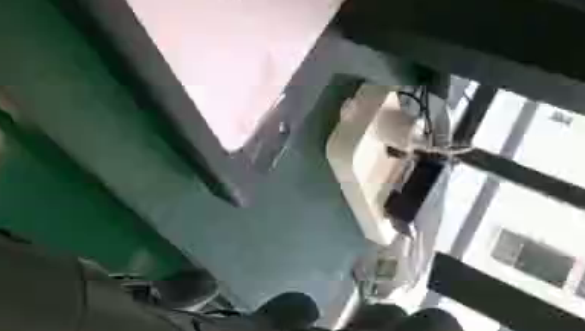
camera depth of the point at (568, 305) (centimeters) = 262.5
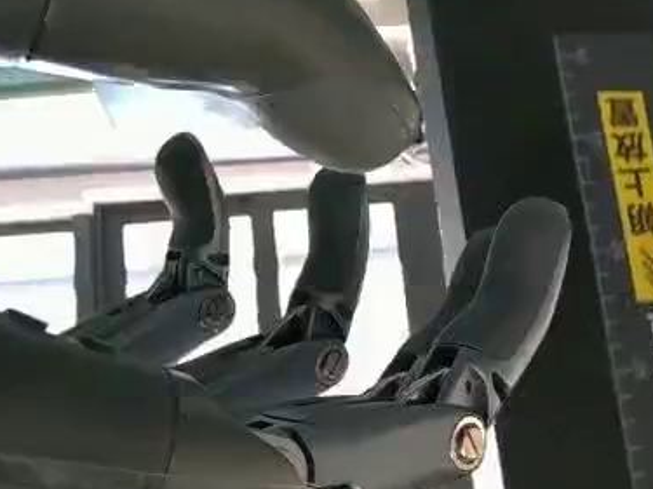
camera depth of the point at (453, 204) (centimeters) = 31.0
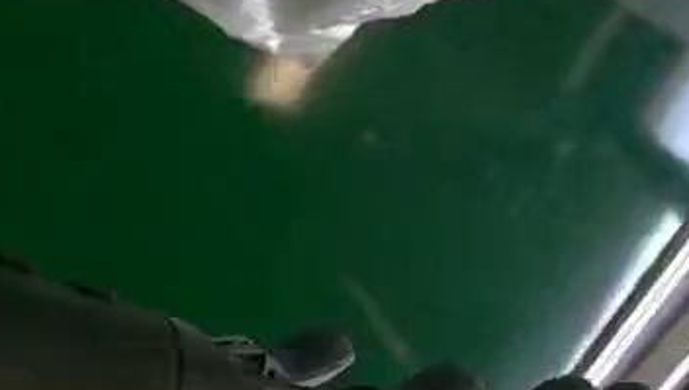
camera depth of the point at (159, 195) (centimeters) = 40.0
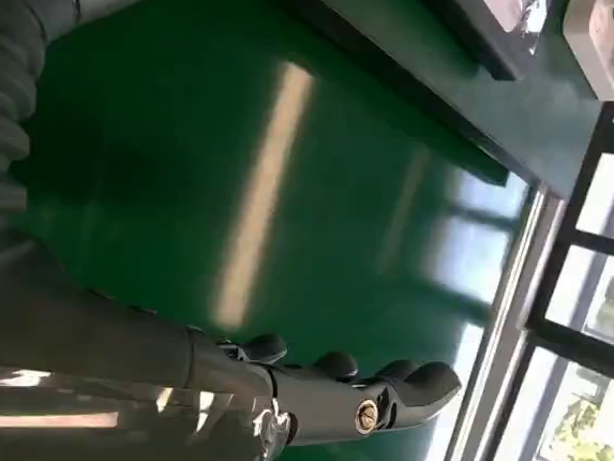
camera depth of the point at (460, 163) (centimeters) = 52.6
